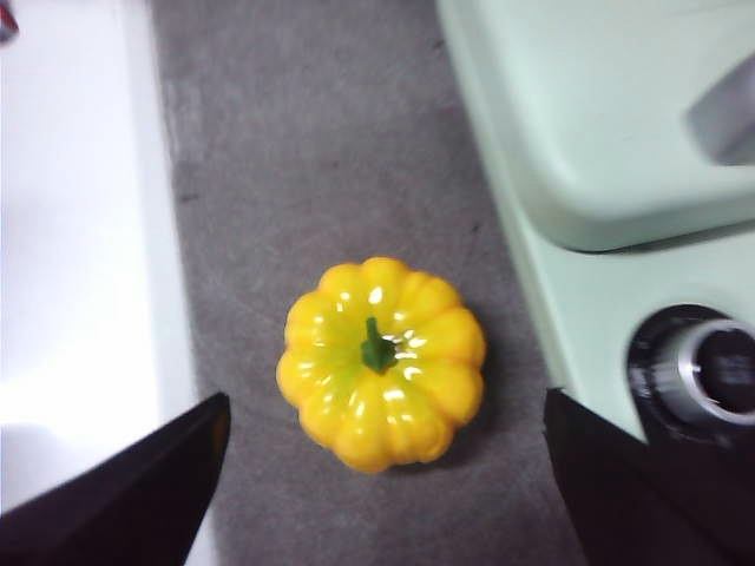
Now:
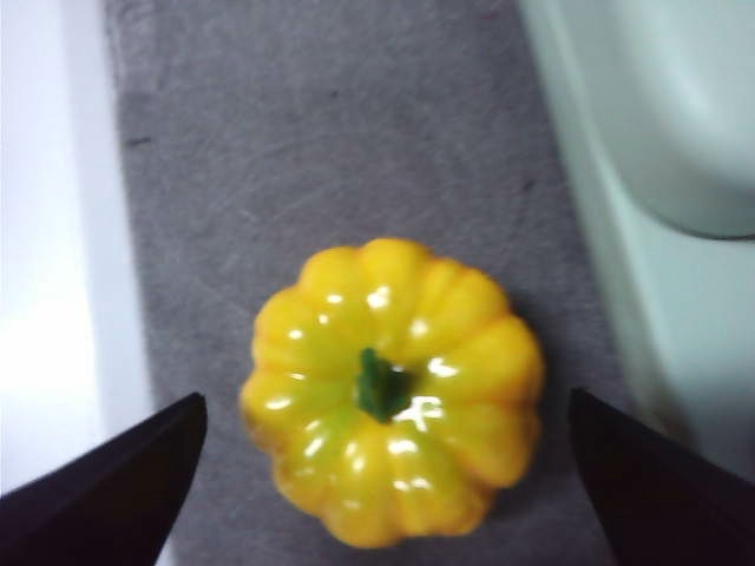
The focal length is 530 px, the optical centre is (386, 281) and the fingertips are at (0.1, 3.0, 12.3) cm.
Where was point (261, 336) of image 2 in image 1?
[293, 323]
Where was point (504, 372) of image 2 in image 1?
[457, 338]
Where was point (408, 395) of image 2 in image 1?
[395, 356]
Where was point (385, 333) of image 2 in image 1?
[379, 316]
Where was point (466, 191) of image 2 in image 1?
[432, 232]
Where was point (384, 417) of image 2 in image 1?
[380, 370]
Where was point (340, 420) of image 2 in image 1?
[349, 374]
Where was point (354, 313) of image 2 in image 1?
[358, 304]
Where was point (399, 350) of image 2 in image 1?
[388, 327]
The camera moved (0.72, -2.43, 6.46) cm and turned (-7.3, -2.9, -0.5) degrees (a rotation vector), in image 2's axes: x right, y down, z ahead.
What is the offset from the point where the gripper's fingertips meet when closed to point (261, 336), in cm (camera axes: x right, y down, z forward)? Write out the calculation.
Match in image 1: (293, 323)
Lens distortion: small
Without the rotation = (293, 323) rotated by (7.3, 2.9, 0.5) degrees = (321, 255)
Disparity in y = 255 - 336 = -81 px
Pixels from centre = 255 - 281 = -26 px
Depth = (focal length × move down - pixels from centre × move ahead) / disparity = (530 × (-2.43) - (-26) × 6.46) / (-81) = (-1287.9 - (-167.96)) / (-81) = -1119.94 / (-81) = 13.8 cm
Right of the camera = (x - centre x) × depth / focal length = (261 - 386) × 13.8 / 530 = -3.3 cm
Down from the camera = (y - centre y) × depth / focal length = (336 - 281) × 13.8 / 530 = 1.4 cm
From the fingertips = (right, down, depth) - fingertips = (-3.3, 1.4, 13.8) - (0.1, 3.0, 12.3) = (-3.4, -1.6, 1.5) cm
Is that point where the fingertips would close? no
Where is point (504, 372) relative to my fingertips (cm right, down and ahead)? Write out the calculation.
Match in image 1: (457, 338)
Lens distortion: small
Without the rotation = (457, 338) rotated by (7.3, 2.9, 0.5) degrees = (484, 271)
Disparity in y = 271 - 372 = -101 px
Pixels from centre = 271 - 281 = -10 px
Depth = (focal length × move down - pixels from centre × move ahead) / disparity = (530 × (-2.43) - (-10) × 6.46) / (-101) = (-1287.9 - (-64.6)) / (-101) = -1223.3 / (-101) = 12.1 cm
Right of the camera = (x - centre x) × depth / focal length = (504 - 386) × 12.1 / 530 = 2.7 cm
Down from the camera = (y - centre y) × depth / focal length = (372 - 281) × 12.1 / 530 = 2.1 cm
From the fingertips = (right, down, depth) - fingertips = (2.7, 2.1, 12.1) - (0.1, 3.0, 12.3) = (2.6, -0.9, -0.2) cm
Is that point where the fingertips would close? maybe
